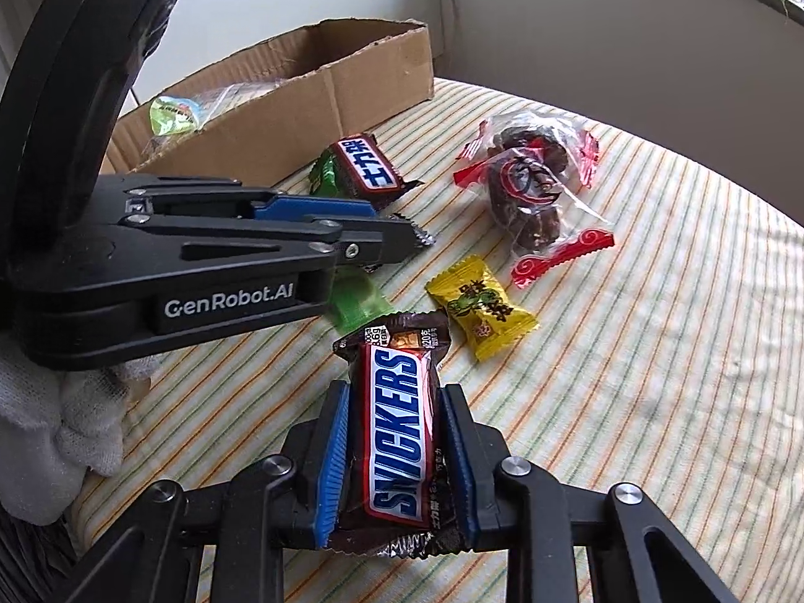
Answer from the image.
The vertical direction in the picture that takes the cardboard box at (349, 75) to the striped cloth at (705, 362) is down.
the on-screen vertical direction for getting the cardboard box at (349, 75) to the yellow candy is down
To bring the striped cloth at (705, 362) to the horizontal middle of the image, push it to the left.
